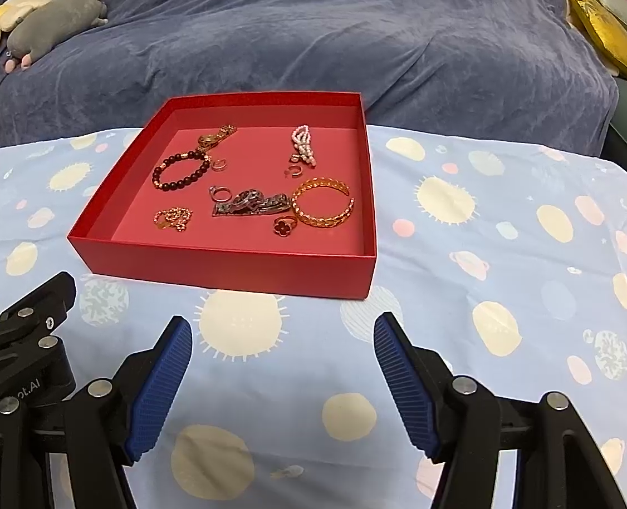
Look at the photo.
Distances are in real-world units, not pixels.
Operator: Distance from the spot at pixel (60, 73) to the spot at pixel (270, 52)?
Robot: The distance from the spot at pixel (270, 52) to the spot at pixel (60, 73) is 0.642m.
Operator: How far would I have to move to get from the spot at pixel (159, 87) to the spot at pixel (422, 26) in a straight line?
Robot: The distance from the spot at pixel (159, 87) to the spot at pixel (422, 26) is 0.725m.
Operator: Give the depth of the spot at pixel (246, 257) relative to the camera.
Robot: Looking through the camera, the spot at pixel (246, 257) is about 0.220m away.
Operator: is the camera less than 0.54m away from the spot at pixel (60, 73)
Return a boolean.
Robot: false
